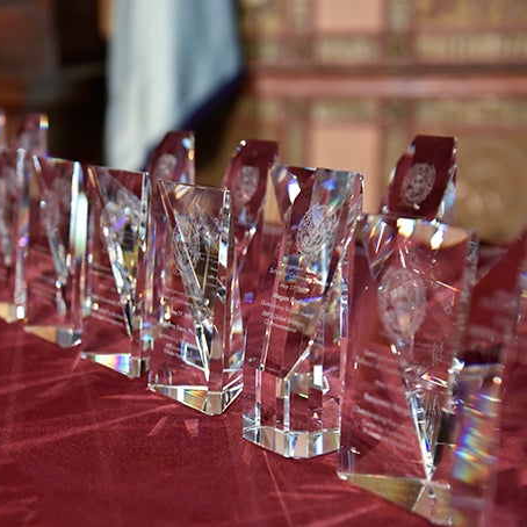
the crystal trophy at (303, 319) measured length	0.201 m
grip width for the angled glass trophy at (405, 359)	0.073 m
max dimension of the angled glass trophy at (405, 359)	0.185 m
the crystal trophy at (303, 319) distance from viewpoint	0.976 m
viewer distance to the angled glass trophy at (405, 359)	0.913 m
